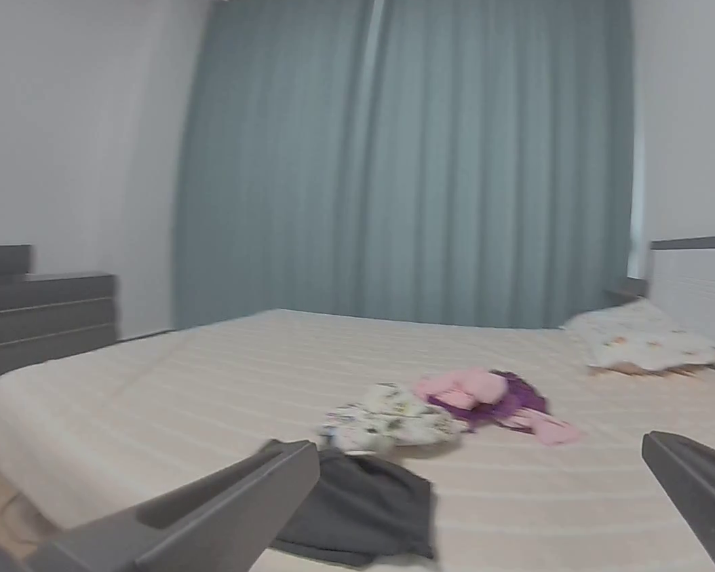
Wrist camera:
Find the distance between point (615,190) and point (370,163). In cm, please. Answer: around 146.9 centimetres
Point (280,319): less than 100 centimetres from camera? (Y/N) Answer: N
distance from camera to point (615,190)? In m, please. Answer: around 1.553 metres
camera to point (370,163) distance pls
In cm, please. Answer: around 211.0 centimetres
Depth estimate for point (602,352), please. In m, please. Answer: around 0.884 metres
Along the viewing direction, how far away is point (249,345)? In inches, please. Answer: around 51.9 inches
